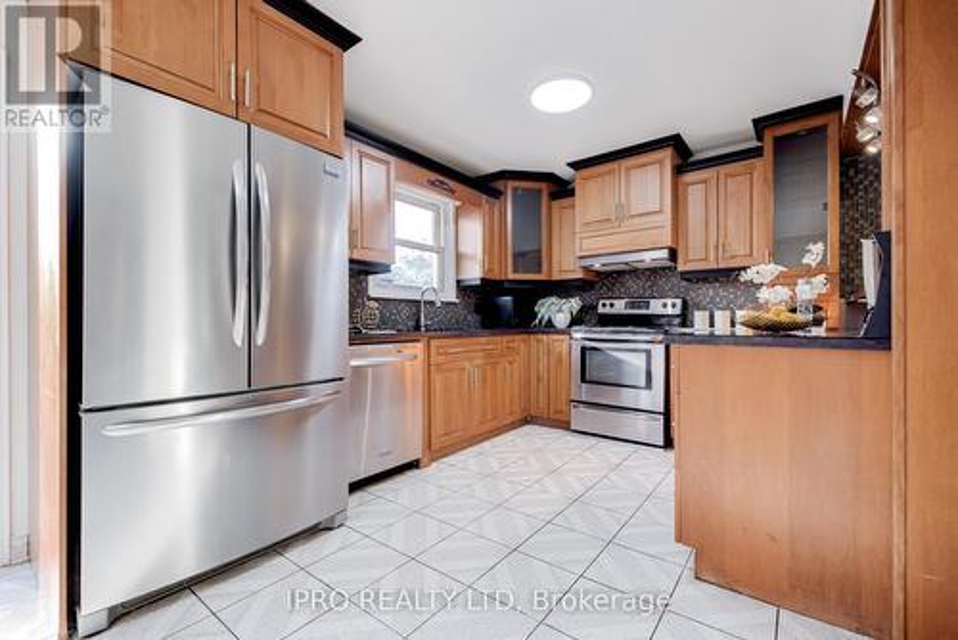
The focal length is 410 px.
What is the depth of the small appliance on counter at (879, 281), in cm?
120.5
